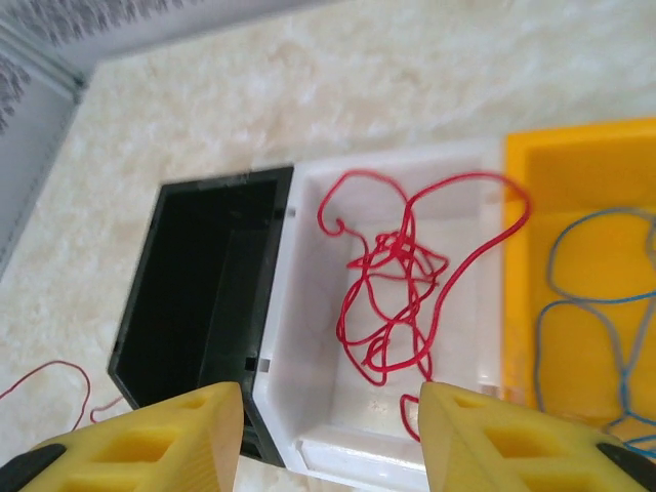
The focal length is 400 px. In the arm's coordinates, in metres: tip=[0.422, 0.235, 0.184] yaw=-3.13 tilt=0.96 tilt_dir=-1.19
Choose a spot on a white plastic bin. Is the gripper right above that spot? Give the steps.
White plastic bin: pixel (308, 349)
Where the gripper would land: (461, 417)
Gap right in the image ≈ -0.077 m
Gap up in the image ≈ 0.038 m
Image right, in the arm's axes = (cos(yaw), sin(yaw)) = (cos(-3.13), sin(-3.13)) = (-1.000, -0.012)
Image up, in the arm's axes = (-sin(yaw), cos(yaw)) = (0.012, -1.000)
Move = gap right · image right + gap up · image up = -0.077 · (-1.000, -0.012) + 0.038 · (0.012, -1.000) = (0.077, -0.037) m
Goal = tip + move = (0.422, 0.235) + (0.077, -0.037) = (0.499, 0.198) m
Length of the move = √(0.077² + (-0.037)²) = 0.085 m
Lined up (within 0.02 m)? 0.085 ≥ 0.02, so no
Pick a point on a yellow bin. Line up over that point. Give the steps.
Yellow bin: pixel (574, 174)
Where the gripper would land: (461, 417)
Gap right in the image ≈ 0.079 m
Gap up in the image ≈ 0.111 m
Image right, in the arm's axes = (cos(yaw), sin(yaw)) = (cos(-3.13), sin(-3.13)) = (-1.000, -0.012)
Image up, in the arm's axes = (-sin(yaw), cos(yaw)) = (0.012, -1.000)
Move = gap right · image right + gap up · image up = 0.079 · (-1.000, -0.012) + 0.111 · (0.012, -1.000) = (-0.078, -0.112) m
Goal = tip + move = (0.422, 0.235) + (-0.078, -0.112) = (0.344, 0.123) m
Length of the move = √((-0.078)² + (-0.112)²) = 0.136 m
Lined up before the move (within 0.02 m)? 0.136 ≥ 0.02, so no
